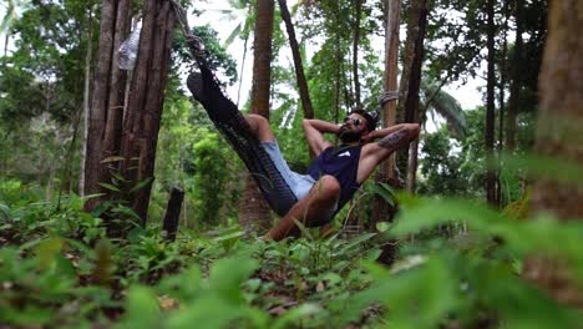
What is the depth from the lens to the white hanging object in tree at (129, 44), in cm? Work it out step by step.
Edge pixels: (137, 23), (130, 70)
Actual size parallel to the image plane: about 27.2 cm
Size in the image = sqrt((137 - 130)^2 + (70 - 23)^2) = 48 px
Focal length: about 580 px
Depth = focal length * actual size / size in the image = 580 * 27.2 / 48 = 328.7 cm
